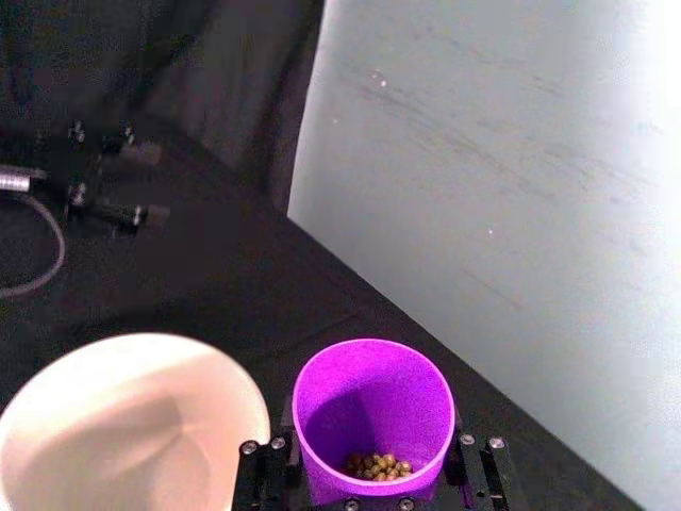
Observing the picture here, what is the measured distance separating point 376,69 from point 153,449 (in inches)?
29.32

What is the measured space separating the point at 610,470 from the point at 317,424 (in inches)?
29.28

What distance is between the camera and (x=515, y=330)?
0.728m

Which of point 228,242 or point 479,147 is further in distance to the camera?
point 479,147

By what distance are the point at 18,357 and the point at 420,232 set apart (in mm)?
648

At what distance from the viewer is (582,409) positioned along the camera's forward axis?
68.5 centimetres

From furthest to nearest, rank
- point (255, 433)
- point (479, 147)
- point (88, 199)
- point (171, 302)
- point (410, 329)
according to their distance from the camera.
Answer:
1. point (479, 147)
2. point (410, 329)
3. point (171, 302)
4. point (88, 199)
5. point (255, 433)

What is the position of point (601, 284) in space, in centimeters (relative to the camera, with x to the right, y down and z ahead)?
(39.4, 4.3, 62.5)

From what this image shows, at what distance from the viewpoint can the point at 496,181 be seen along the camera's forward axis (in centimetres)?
69.5

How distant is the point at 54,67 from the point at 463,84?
27.07 inches

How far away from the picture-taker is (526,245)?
0.686 metres

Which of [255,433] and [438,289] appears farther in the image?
[438,289]

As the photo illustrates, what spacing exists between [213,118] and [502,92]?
56.1cm

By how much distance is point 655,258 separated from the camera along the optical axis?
575mm

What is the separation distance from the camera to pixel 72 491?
9.36 inches

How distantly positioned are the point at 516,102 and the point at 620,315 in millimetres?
359

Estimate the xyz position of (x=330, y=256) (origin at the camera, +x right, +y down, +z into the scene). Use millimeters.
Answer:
(-13, 0, 566)

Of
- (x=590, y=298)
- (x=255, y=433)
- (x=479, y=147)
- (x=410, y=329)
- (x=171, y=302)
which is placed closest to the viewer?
(x=255, y=433)

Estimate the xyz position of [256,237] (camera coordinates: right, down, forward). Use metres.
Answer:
(-0.108, -0.024, 0.548)

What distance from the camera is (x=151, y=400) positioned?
0.286m

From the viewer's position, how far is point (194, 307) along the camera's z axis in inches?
16.43

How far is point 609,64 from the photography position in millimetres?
565

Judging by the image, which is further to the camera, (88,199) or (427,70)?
(427,70)
